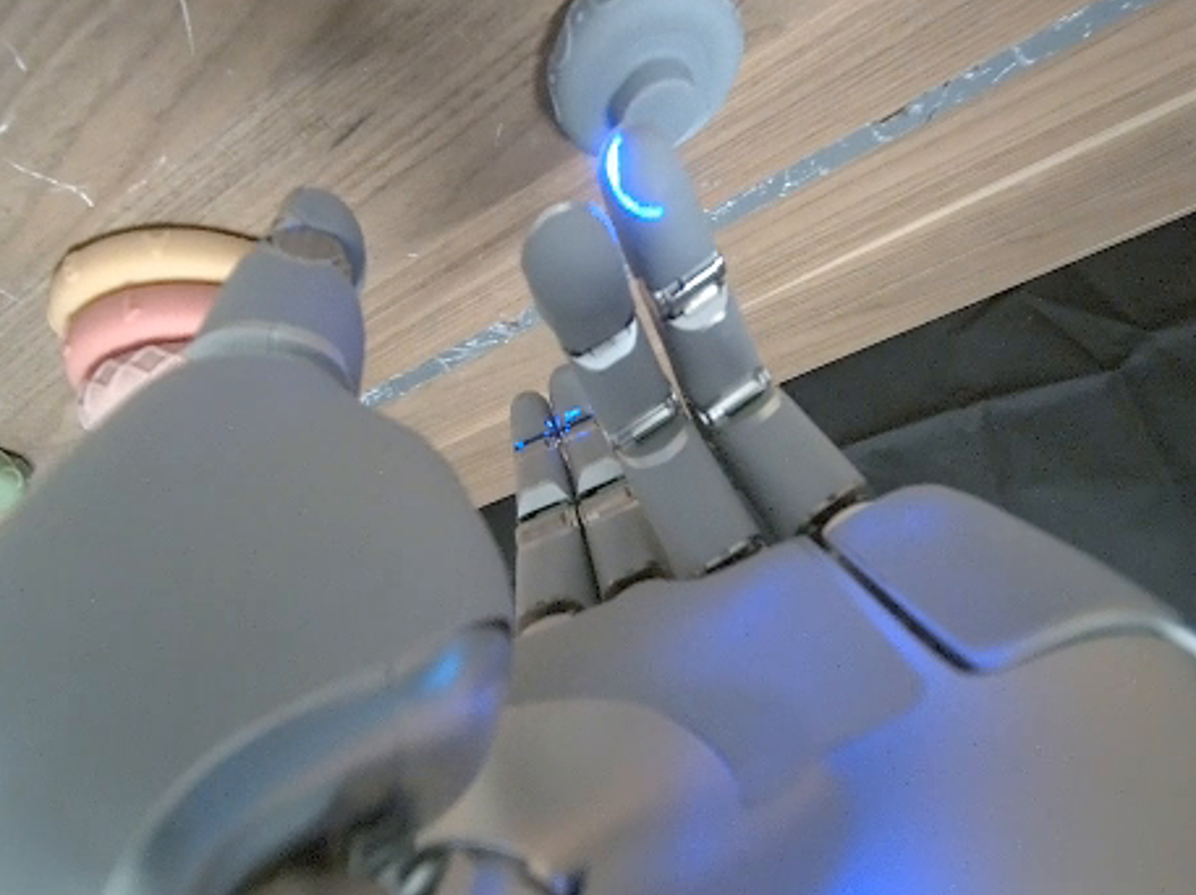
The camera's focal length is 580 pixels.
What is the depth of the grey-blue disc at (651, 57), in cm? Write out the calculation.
Actual size: about 5.9 cm
Edge pixels: (543, 57), (741, 57)
Apparent size = 741 - 543 = 198 px
Depth = focal length * actual size / apparent size = 580 * 5.9 / 198 = 17.3 cm
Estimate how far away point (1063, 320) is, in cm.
42.7
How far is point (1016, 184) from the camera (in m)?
0.31
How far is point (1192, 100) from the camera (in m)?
0.28
